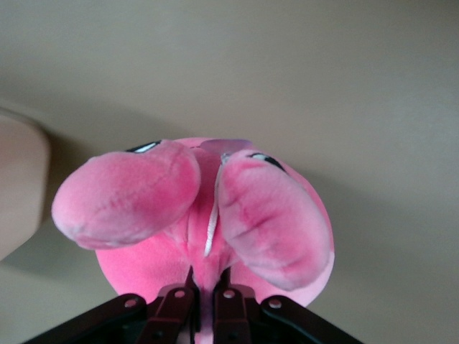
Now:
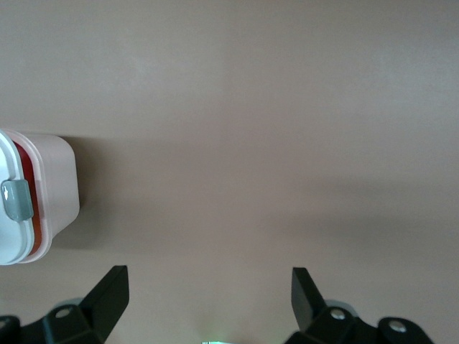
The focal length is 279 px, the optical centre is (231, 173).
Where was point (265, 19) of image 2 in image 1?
[383, 50]
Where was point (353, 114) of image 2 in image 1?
[447, 212]
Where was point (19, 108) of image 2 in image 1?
out of view
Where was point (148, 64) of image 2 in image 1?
[193, 58]
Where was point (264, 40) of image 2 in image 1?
[371, 79]
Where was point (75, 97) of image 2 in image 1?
[70, 71]
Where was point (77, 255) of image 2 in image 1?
[20, 279]
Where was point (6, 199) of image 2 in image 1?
out of view
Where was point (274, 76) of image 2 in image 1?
[364, 132]
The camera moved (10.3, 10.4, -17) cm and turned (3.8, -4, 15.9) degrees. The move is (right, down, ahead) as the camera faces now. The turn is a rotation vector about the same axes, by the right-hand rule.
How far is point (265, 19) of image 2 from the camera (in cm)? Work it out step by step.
Match in image 1: (383, 50)
Lens distortion: small
With the camera's turn undone = (383, 50) rotated by (-3.8, 4, -15.9) degrees = (366, 28)
Shift in x = 366 − 265 = 101 px
Pixels from centre = 366 − 231 = 135 px
Depth = (focal length × move right − pixels from centre × move ahead) ÷ shift = (279 × 10.3 − 135 × (-17)) ÷ 101 = (2873.7 − (-2295)) ÷ 101 = 5168.7 ÷ 101 = 51.2 cm
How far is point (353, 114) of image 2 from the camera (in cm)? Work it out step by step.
Match in image 1: (447, 212)
Lens distortion: small
With the camera's turn undone = (447, 212) rotated by (-3.8, 4, -15.9) degrees = (486, 166)
Shift in x = 486 − 353 = 133 px
Pixels from centre = 486 − 231 = 255 px
Depth = (focal length × move right − pixels from centre × move ahead) ÷ shift = (279 × 10.3 − 255 × (-17)) ÷ 133 = (2873.7 − (-4335)) ÷ 133 = 7208.7 ÷ 133 = 54.2 cm
